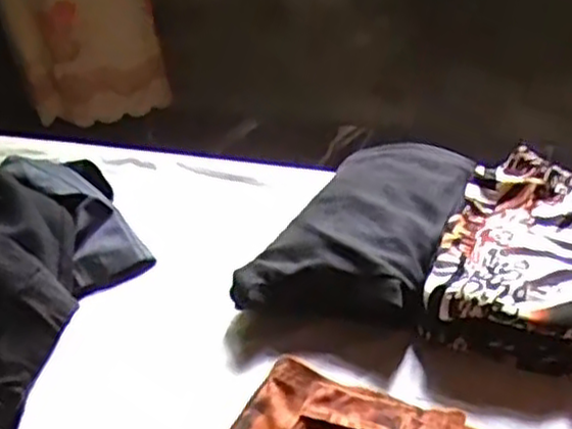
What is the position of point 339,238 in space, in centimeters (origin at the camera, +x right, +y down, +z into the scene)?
(4.9, 2.2, 68.3)

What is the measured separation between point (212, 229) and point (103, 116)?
1478mm

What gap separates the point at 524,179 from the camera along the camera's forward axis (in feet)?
2.523

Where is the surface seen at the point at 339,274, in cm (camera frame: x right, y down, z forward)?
(4.7, 5.2, 65.4)

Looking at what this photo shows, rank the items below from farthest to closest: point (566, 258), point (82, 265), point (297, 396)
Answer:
point (82, 265), point (566, 258), point (297, 396)

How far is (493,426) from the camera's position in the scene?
0.546 m

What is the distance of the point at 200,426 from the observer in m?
0.612

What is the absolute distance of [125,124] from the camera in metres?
2.453

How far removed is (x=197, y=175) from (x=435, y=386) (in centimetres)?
49.5

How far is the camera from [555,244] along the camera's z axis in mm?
663

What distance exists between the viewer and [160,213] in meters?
1.070

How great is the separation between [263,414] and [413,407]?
0.370 feet

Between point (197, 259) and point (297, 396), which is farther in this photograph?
point (197, 259)

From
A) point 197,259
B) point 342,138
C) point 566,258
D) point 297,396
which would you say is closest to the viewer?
point 297,396

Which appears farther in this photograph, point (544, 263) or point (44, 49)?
point (44, 49)

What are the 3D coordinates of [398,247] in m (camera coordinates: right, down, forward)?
(0.101, 0.030, 0.669)

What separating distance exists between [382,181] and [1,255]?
0.376 meters

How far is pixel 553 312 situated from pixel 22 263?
1.381 ft

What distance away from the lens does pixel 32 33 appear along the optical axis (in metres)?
2.158

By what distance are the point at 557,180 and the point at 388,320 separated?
27.0 centimetres

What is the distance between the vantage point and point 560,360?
58.7 cm

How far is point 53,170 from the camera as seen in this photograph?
913 millimetres

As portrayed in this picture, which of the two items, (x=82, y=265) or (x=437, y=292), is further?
(x=82, y=265)
